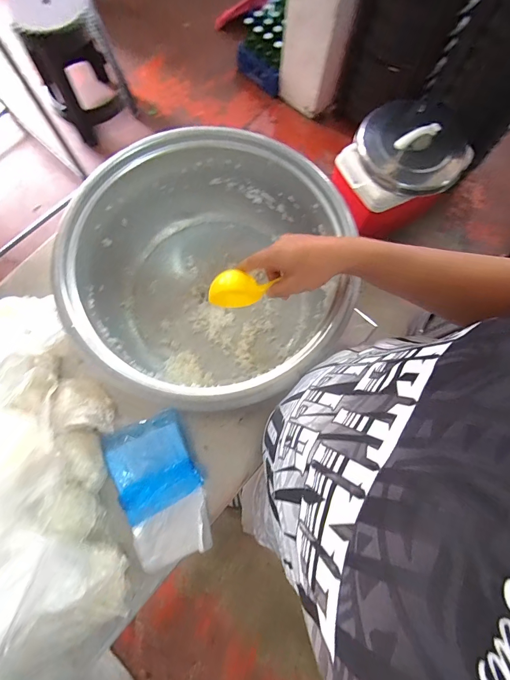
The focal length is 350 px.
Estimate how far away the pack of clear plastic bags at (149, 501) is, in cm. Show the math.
Opposite edges: (133, 423), (181, 560)
Actual size ≈ 23.7 cm
Size in pixels = √((181 − 133)² + (560 − 423)²) = 145 px
Distance = focal length × actual size / size in pixels = 350 × 23.7 / 145 = 57.2 cm
